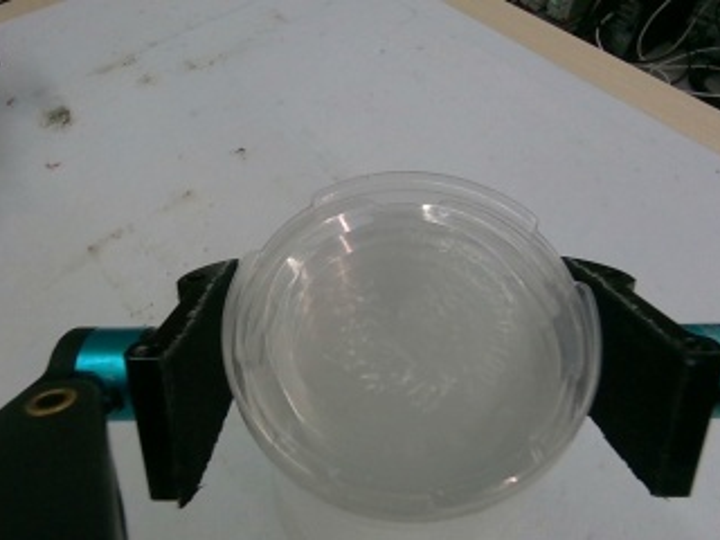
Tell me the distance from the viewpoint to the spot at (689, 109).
Approximately 36.4 cm

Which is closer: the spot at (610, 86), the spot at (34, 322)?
The spot at (34, 322)

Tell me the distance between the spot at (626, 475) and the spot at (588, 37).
Approximately 153.3 cm

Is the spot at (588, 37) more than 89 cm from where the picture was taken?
Yes

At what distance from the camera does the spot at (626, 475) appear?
Approximately 22.5 cm

